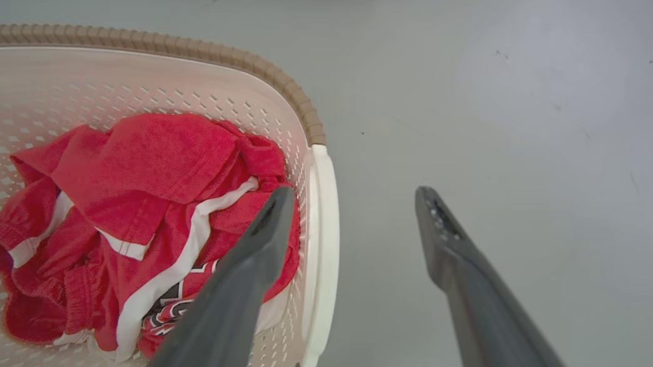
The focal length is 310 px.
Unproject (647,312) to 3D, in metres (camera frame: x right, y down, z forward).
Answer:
(0.362, 0.146, 0.313)

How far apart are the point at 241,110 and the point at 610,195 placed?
1.422 feet

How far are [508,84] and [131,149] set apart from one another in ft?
1.393

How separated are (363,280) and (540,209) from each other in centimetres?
22.6

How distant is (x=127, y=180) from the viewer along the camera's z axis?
0.779 ft

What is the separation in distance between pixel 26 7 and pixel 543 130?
2.136 ft

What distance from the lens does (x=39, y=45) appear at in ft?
0.645

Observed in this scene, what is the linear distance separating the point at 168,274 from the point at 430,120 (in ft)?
1.028

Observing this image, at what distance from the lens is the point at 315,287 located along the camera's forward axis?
6.41 inches

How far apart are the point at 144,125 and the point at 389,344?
29.6cm

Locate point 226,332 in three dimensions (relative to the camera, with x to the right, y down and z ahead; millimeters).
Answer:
(-23, 34, 72)

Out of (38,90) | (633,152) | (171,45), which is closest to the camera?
(171,45)

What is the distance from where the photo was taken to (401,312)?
0.311 metres

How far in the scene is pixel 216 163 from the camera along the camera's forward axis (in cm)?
26.4

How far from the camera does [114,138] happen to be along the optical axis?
24.7cm

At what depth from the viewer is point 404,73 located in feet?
1.249

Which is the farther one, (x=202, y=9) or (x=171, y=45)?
(x=202, y=9)

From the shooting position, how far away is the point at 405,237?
1.087 feet

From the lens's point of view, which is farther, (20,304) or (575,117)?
(575,117)

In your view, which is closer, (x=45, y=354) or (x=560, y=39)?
(x=45, y=354)

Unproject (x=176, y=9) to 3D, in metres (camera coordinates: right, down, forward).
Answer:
(-0.183, -0.211, 0.380)

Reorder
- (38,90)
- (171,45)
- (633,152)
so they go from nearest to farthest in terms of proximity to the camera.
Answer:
(171,45) < (38,90) < (633,152)

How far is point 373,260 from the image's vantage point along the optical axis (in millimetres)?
320
